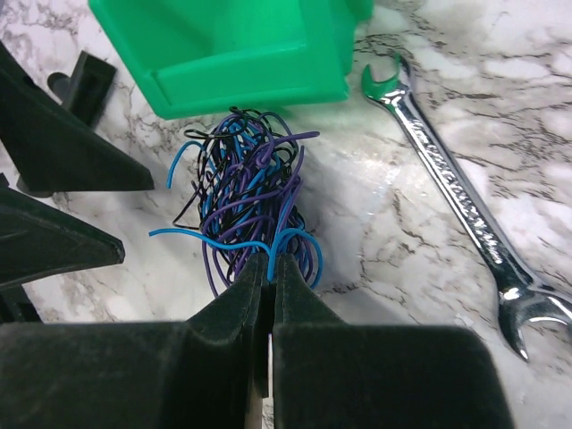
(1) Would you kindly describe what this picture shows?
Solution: A dark gripper is at a bundle of blue, purple and black strands on a marble-patterned surface, with a green container and a silver wrench nearby.
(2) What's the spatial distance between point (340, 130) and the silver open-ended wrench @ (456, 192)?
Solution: 6.6 cm.
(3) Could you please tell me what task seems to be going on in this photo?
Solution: The gripper seems to be picking up strands from a tangled bundle.
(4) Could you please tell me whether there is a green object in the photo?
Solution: Yes, there is.
